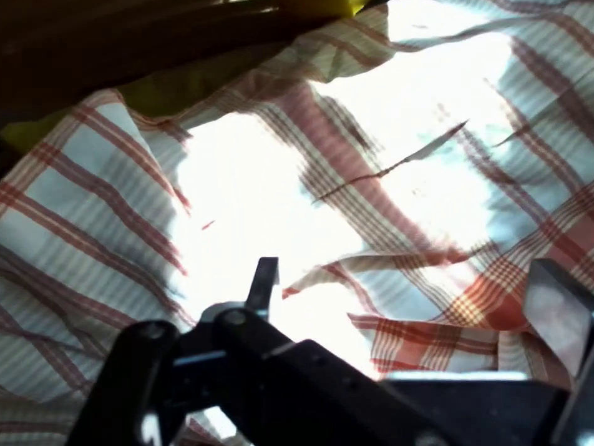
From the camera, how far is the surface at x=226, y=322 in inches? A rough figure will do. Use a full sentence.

Looking through the camera, the surface at x=226, y=322 is about 4 in away.

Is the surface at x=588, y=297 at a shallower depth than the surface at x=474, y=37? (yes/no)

yes

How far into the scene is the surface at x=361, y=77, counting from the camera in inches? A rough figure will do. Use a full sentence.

Relative to the camera, the surface at x=361, y=77 sits at a depth of 11 in.

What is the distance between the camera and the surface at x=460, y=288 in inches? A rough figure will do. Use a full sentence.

From the lens, the surface at x=460, y=288 is about 11 in away.

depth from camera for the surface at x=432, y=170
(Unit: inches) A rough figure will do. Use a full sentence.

The estimated depth of the surface at x=432, y=170 from the camera is 10 in.

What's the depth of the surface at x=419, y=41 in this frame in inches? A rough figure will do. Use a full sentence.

The surface at x=419, y=41 appears at a camera distance of 11 in.

